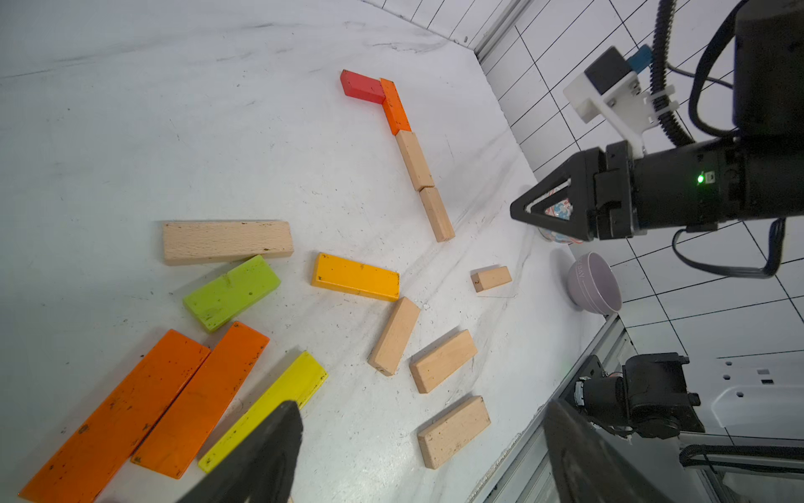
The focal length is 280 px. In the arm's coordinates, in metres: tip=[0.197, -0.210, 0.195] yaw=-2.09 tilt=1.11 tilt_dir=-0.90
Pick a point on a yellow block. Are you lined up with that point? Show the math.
Yellow block: pixel (341, 275)
Where the gripper would land if lowered straight down: (280, 418)
Gap right in the picture: about 0.029 m
Gap up in the picture: about 0.115 m
Picture right, in the arm's axes = (cos(yaw), sin(yaw)) = (cos(-2.09), sin(-2.09)) = (-0.496, -0.868)
Picture up, in the arm's axes = (-sin(yaw), cos(yaw)) = (0.868, -0.496)
Move = gap right * picture right + gap up * picture up = 0.029 * (-0.496, -0.868) + 0.115 * (0.868, -0.496) = (0.085, -0.082) m
New position = tip + move = (0.197, -0.210) + (0.085, -0.082) = (0.282, -0.292) m
Length of the move = sqrt(0.085^2 + (-0.082)^2) = 0.118 m
Lined up (within 0.02 m)? 0.118 >= 0.02, so no
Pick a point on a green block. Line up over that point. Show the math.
Green block: pixel (230, 294)
Where the gripper would land if lowered straight down: (280, 418)
Gap right in the picture: about -0.057 m
Gap up in the picture: about 0.078 m
Picture right, in the arm's axes = (cos(yaw), sin(yaw)) = (cos(-2.09), sin(-2.09)) = (-0.496, -0.868)
Picture up, in the arm's axes = (-sin(yaw), cos(yaw)) = (0.868, -0.496)
Move = gap right * picture right + gap up * picture up = -0.057 * (-0.496, -0.868) + 0.078 * (0.868, -0.496) = (0.096, 0.011) m
New position = tip + move = (0.197, -0.210) + (0.096, 0.011) = (0.293, -0.199) m
Length of the move = sqrt(0.096^2 + 0.011^2) = 0.097 m
Lined up to begin with (within 0.02 m)? 0.097 >= 0.02, so no
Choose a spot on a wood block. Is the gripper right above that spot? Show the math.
Wood block: pixel (79, 470)
Where the gripper would land if lowered straight down: (280, 418)
Gap right in the picture: about -0.099 m
Gap up in the picture: about -0.022 m
Picture right, in the arm's axes = (cos(yaw), sin(yaw)) = (cos(-2.09), sin(-2.09)) = (-0.496, -0.868)
Picture up, in the arm's axes = (-sin(yaw), cos(yaw)) = (0.868, -0.496)
Move = gap right * picture right + gap up * picture up = -0.099 * (-0.496, -0.868) + (-0.022) * (0.868, -0.496) = (0.030, 0.097) m
New position = tip + move = (0.197, -0.210) + (0.030, 0.097) = (0.227, -0.113) m
Length of the move = sqrt(0.030^2 + 0.097^2) = 0.102 m
Lined up (within 0.02 m)? 0.102 >= 0.02, so no
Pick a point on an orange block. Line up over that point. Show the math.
Orange block: pixel (392, 105)
Where the gripper would land if lowered straight down: (280, 418)
Gap right in the picture: about 0.069 m
Gap up in the picture: about 0.383 m
Picture right, in the arm's axes = (cos(yaw), sin(yaw)) = (cos(-2.09), sin(-2.09)) = (-0.496, -0.868)
Picture up, in the arm's axes = (-sin(yaw), cos(yaw)) = (0.868, -0.496)
Move = gap right * picture right + gap up * picture up = 0.069 * (-0.496, -0.868) + 0.383 * (0.868, -0.496) = (0.298, -0.250) m
New position = tip + move = (0.197, -0.210) + (0.298, -0.250) = (0.495, -0.460) m
Length of the move = sqrt(0.298^2 + (-0.250)^2) = 0.389 m
Lined up to begin with (within 0.02 m)? 0.389 >= 0.02, so no
